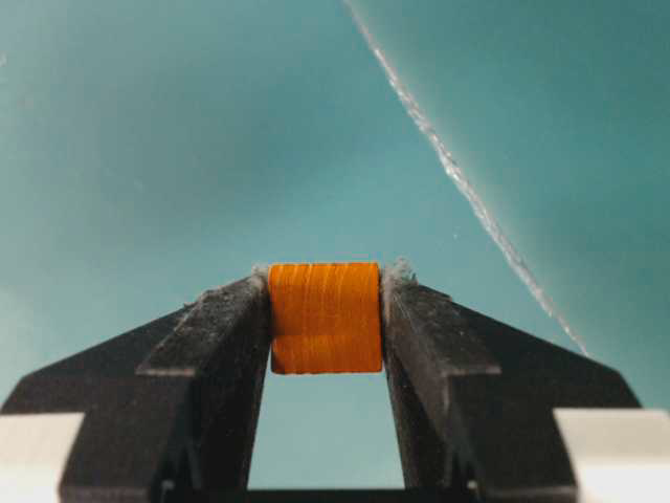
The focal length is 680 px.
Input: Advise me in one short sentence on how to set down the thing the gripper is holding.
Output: Lower it gently until it rests flat on the surface, then open the jaws slowly.
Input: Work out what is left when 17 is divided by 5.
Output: A remainder of 2
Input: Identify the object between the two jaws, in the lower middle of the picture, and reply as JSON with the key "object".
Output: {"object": "orange block"}
Input: does point column 180, row 432 exceed 5.2 cm in distance from the camera
Output: Yes.
Input: Distance of the orange block at column 326, row 318 from the lens?
Output: The camera is 13.7 cm from the orange block at column 326, row 318.
Input: Range to point column 610, row 69?
Output: Approximately 29.9 cm.
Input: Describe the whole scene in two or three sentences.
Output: A gripper with two dark, worn jaws holds a small orange block with faint ridged lines on its face. Behind it is a plain teal surface, crossed at the upper right by a thin, pale diagonal line.
